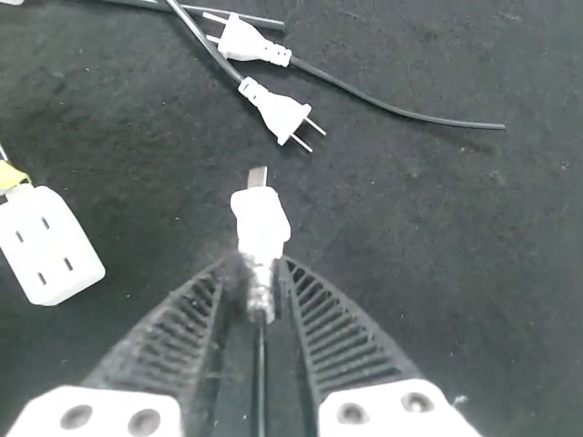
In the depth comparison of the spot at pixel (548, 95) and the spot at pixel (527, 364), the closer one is the spot at pixel (527, 364).
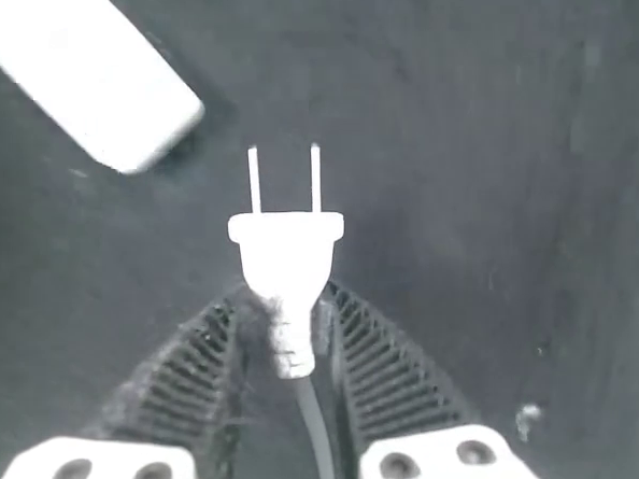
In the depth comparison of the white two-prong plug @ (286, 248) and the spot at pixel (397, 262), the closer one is the white two-prong plug @ (286, 248).
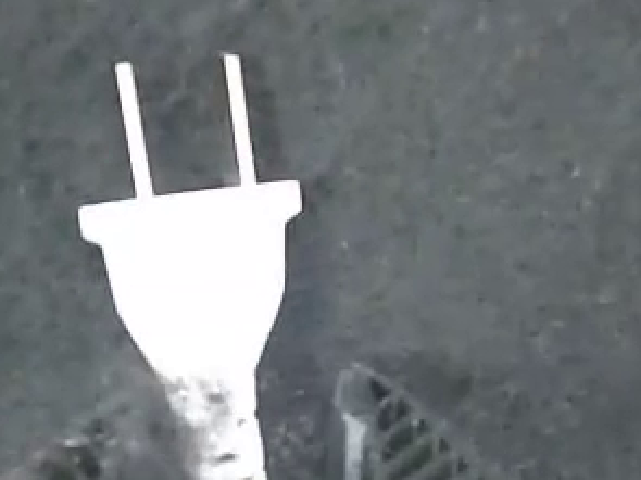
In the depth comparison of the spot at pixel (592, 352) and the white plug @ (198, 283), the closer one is the white plug @ (198, 283).
